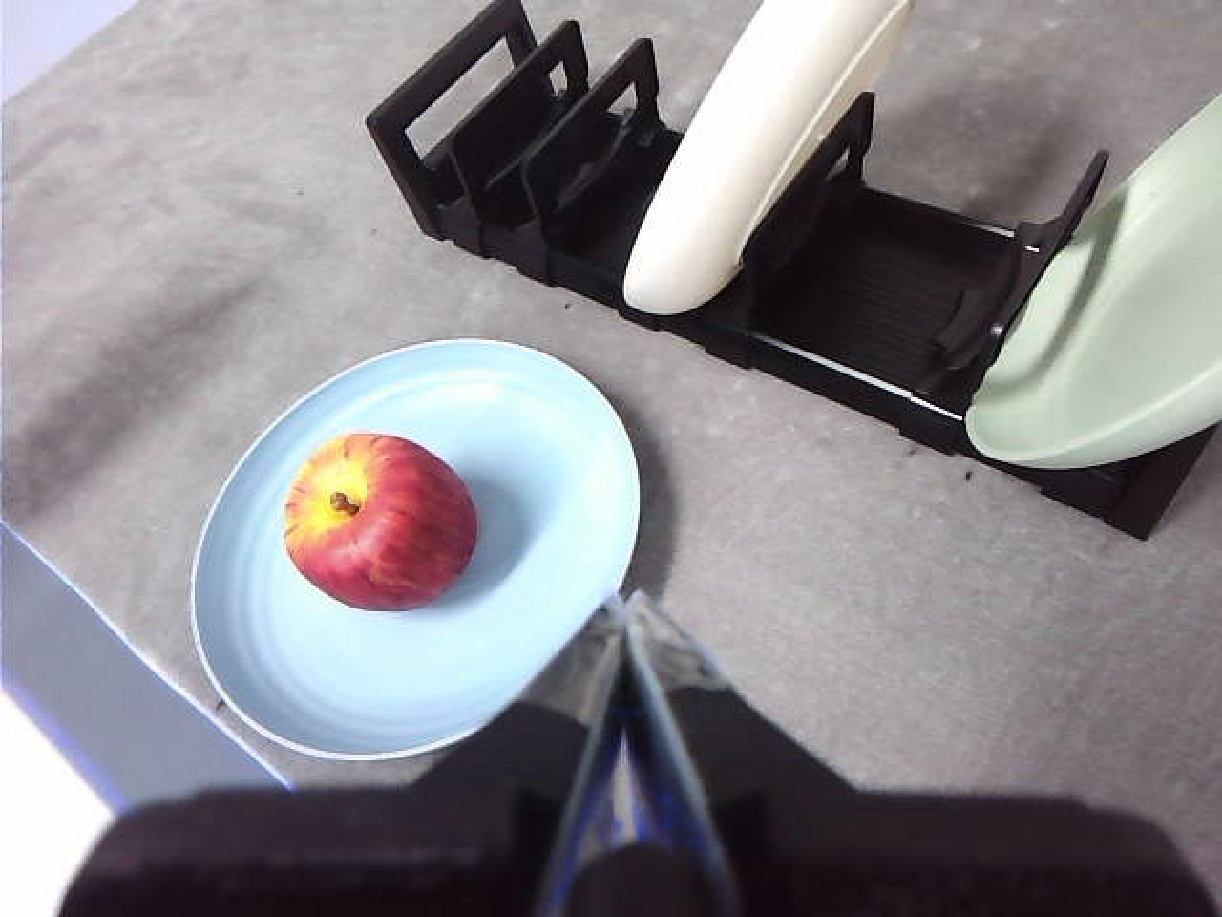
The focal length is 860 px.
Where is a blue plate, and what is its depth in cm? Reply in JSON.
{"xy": [333, 679], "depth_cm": 36.3}
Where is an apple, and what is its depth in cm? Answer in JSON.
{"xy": [379, 516], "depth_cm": 32.8}
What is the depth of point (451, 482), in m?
0.357
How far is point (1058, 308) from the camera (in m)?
0.375
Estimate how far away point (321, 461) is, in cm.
34.3
